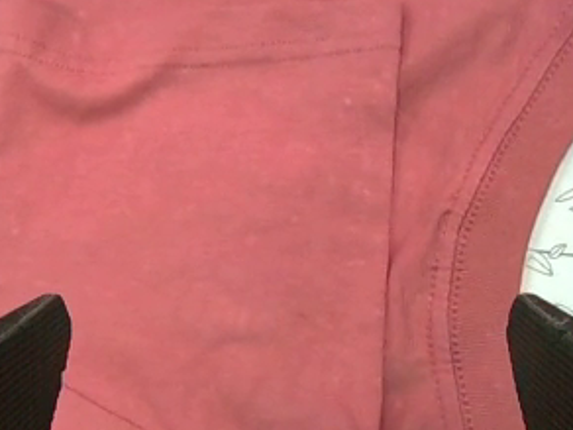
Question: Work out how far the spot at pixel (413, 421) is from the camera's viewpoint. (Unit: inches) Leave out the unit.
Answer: 10

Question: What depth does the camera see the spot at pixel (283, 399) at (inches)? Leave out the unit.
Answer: 10

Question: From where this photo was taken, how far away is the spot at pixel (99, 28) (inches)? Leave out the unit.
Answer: 12

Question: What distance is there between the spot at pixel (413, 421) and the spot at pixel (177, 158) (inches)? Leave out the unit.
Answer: 5

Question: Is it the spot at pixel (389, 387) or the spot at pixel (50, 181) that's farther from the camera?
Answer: spot at pixel (50, 181)

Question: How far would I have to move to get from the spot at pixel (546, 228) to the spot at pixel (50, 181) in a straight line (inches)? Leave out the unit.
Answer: 7

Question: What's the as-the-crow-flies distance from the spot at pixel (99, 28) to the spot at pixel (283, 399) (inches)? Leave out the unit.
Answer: 6

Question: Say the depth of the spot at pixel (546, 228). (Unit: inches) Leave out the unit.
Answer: 10

